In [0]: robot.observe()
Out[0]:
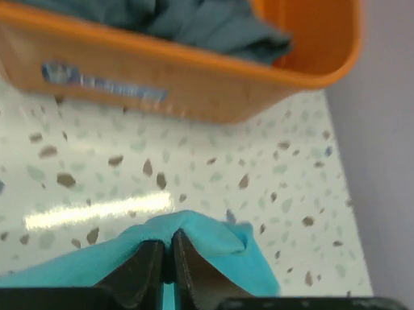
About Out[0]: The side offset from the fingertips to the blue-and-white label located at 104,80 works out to 6.1 cm left.
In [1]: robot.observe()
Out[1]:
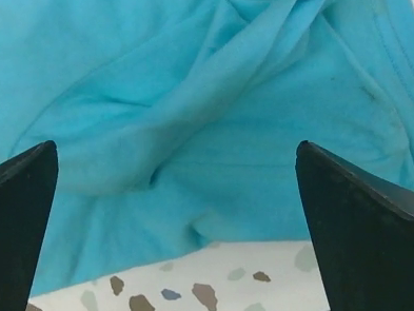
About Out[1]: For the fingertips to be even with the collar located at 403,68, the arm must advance 7.3 cm.
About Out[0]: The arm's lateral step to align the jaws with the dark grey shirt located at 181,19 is 1.0 cm right.
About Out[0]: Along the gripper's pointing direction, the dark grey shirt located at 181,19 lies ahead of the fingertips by 22.1 cm.
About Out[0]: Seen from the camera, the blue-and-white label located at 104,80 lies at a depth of 29.6 cm.
